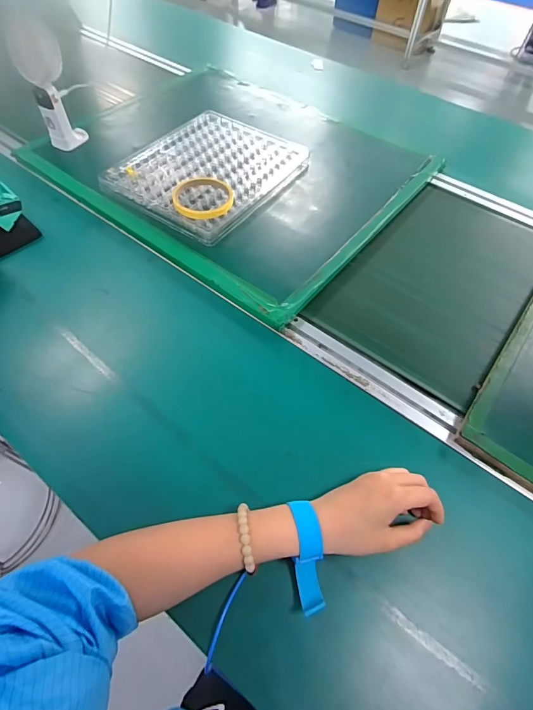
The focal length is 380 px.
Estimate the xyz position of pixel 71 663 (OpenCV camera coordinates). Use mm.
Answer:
(-124, 197, 244)

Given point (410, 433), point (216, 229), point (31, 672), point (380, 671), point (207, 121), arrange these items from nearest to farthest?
1. point (31, 672)
2. point (380, 671)
3. point (410, 433)
4. point (216, 229)
5. point (207, 121)

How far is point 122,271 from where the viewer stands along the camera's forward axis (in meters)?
0.565

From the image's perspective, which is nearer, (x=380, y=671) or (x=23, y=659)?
(x=23, y=659)

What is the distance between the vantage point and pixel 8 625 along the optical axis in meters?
0.242

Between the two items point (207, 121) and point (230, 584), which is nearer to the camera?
point (230, 584)

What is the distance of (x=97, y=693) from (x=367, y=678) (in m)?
0.217

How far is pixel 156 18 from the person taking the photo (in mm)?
2151

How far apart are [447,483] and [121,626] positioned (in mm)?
334

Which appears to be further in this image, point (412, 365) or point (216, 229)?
point (216, 229)

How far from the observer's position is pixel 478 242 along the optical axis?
644 mm

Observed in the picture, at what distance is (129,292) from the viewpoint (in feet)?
1.779

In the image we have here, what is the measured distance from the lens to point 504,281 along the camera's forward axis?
58.5 cm

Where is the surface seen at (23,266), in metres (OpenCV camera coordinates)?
(-0.367, -0.134, 0.577)

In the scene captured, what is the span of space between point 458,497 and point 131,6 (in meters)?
2.737

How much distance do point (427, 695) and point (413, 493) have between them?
0.159 meters

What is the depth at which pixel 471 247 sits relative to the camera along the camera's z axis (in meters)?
0.637

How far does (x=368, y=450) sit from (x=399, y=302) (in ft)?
0.801

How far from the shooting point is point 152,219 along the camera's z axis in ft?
1.917

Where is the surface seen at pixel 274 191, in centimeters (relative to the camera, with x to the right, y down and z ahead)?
(1.3, -27.5, 64.3)

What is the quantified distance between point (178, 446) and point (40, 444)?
0.494 feet

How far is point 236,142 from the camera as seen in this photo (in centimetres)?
69.8

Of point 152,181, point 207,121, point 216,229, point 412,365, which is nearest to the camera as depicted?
point 412,365
